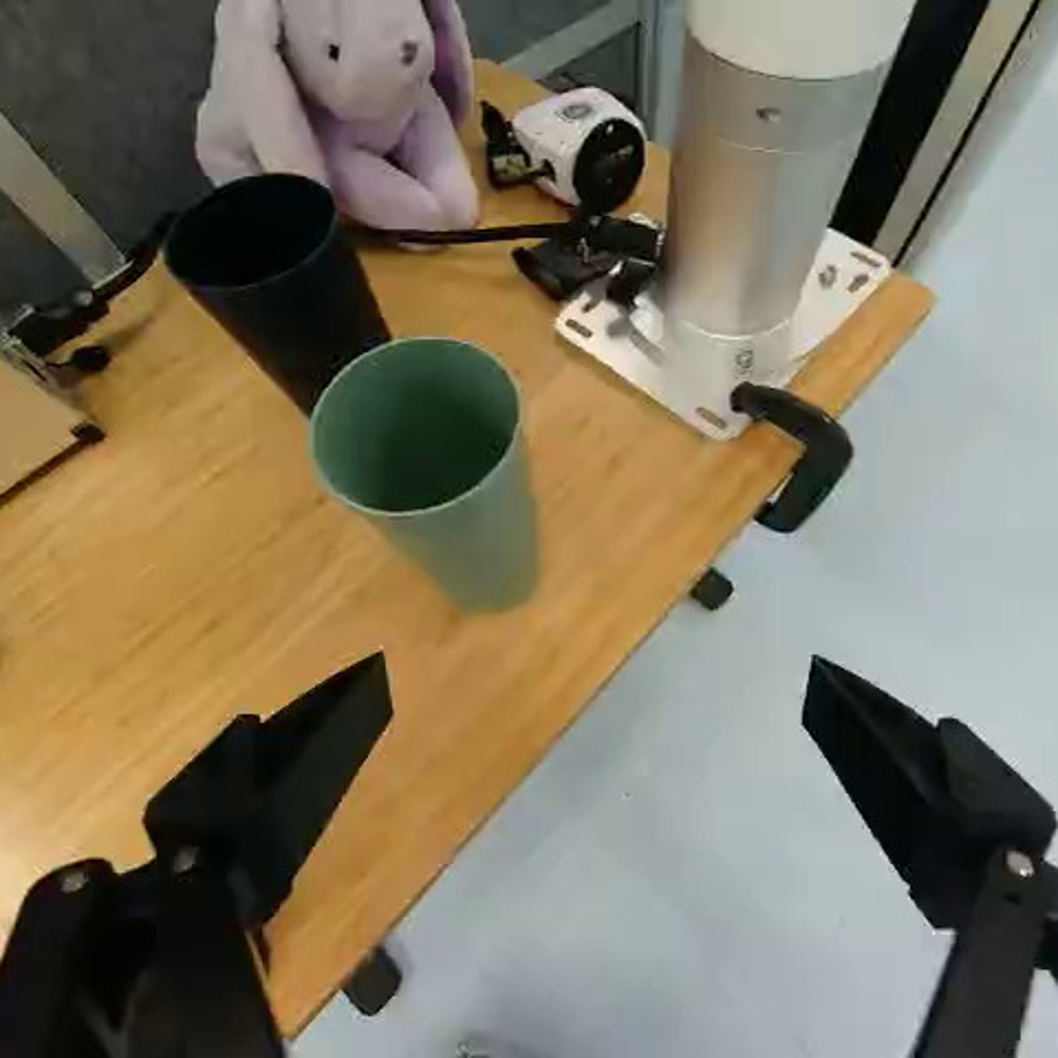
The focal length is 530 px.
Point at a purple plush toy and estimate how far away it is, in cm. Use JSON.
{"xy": [351, 98], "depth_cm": 38.0}
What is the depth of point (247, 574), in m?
0.37
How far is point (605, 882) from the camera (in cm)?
88.8
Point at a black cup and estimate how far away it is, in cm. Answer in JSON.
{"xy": [281, 285], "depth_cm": 25.6}
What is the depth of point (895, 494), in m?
1.19
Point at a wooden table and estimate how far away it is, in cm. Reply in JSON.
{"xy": [164, 508], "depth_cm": 39.6}
